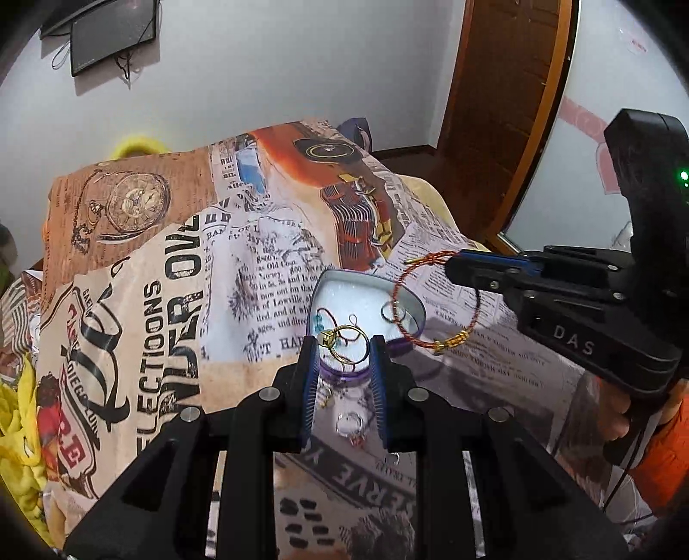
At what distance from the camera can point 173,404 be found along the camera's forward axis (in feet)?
0.47

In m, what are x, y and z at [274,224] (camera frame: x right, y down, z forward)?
(-0.082, -0.062, 0.294)

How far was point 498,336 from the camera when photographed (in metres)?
0.23

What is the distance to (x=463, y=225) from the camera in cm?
135.7

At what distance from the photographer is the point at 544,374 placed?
186mm

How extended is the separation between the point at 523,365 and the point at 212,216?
0.36 metres

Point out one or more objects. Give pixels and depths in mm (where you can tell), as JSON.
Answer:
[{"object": "wooden door", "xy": [508, 107], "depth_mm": 1216}, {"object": "bracelet", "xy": [435, 301]}, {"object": "silver ring", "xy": [350, 424]}, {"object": "purple heart-shaped tin", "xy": [409, 297], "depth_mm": 226}, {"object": "gold ring", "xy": [350, 342]}, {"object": "blanket", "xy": [258, 241], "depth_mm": 270}]

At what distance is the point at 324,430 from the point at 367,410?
0.04 metres

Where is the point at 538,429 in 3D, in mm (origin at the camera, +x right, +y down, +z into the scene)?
(162, 127, 149)

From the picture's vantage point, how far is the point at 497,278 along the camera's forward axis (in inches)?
4.98

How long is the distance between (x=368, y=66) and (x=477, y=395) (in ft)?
5.49

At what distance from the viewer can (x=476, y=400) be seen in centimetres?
18.1

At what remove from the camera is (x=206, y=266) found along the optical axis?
23.9 cm

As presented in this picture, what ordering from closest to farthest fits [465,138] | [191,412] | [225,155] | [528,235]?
1. [191,412]
2. [225,155]
3. [528,235]
4. [465,138]

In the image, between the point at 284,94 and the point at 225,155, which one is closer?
the point at 225,155

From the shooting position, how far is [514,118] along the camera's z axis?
1224 mm

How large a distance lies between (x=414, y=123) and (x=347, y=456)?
6.910ft

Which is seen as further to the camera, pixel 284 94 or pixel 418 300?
pixel 284 94
